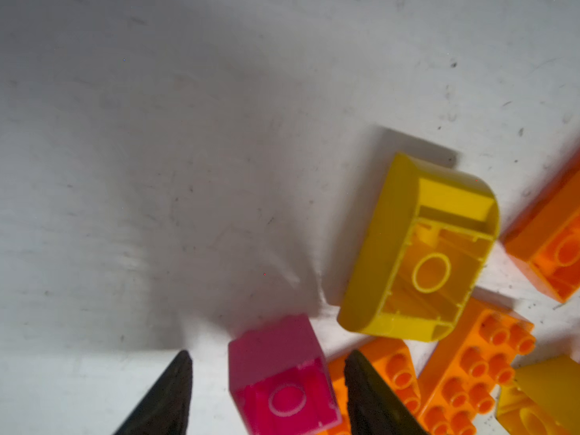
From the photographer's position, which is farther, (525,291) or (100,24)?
(525,291)

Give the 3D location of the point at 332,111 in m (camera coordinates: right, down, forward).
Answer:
(0.013, -0.033, 0.088)

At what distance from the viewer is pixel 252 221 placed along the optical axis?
0.093 m

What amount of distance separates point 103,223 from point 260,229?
2.02 inches

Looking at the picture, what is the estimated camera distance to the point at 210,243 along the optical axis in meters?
0.092

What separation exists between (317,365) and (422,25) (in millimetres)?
108

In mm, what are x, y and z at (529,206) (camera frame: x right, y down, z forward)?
(99, -4, 120)

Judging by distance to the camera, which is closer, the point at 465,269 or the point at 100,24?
the point at 100,24

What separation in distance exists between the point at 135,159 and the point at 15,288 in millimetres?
57

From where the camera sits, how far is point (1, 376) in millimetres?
87

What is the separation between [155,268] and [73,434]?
77mm

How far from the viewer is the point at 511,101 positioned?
0.103 metres

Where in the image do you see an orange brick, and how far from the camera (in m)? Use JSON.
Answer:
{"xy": [398, 374], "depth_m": 0.115}

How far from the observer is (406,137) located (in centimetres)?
9.7

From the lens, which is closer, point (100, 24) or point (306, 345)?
point (100, 24)

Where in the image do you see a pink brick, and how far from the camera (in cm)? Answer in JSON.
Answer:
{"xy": [280, 384], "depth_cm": 8.9}

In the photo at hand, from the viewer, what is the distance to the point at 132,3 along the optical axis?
6.7cm

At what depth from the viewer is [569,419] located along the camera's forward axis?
0.129 m

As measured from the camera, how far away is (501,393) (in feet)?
0.506
